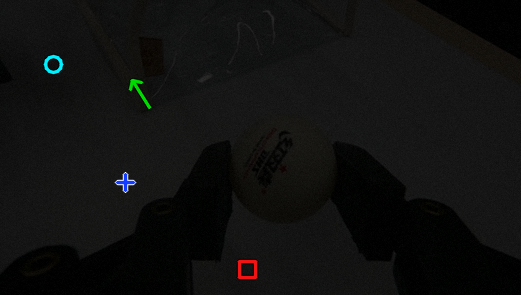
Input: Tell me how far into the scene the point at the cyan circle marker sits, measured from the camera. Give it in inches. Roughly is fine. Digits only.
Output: 10
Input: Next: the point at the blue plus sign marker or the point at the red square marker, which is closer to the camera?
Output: point at the red square marker
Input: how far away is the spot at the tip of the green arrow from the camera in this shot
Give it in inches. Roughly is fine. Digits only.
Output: 9
